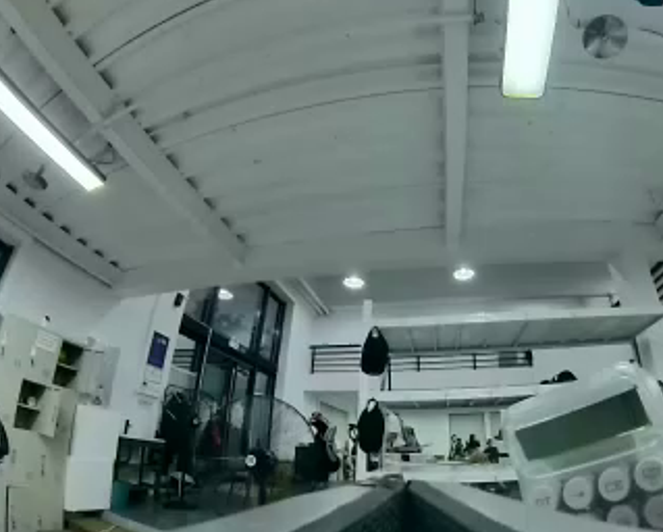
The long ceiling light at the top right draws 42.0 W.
Input: closer to camera: the spot at pixel (632, 304) or the calculator at (595, 443)?
Output: The calculator at (595, 443) is nearer.
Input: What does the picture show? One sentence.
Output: It shows a wide-angle, upward-tilted view of a high-ceilinged indoor workspace with lockers, tall dark-framed windows and hanging black items.
Input: What's the distance to the spot at pixel (526, 483) from the camera position?
Output: Estimated at 0.13m.
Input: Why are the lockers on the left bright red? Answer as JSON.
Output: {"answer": "The lockers on the left aren't bright red; they look pale, whitish."}
Input: How far is the spot at pixel (408, 90) from where the picture was taken?
Output: 1.64m or so.
Input: From the camera, how far is the spot at pixel (533, 215)?
Output: Around 2.20m.
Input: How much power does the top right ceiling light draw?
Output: The top right ceiling light draws 42.0 W.
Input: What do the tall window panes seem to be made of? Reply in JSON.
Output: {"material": "glass"}
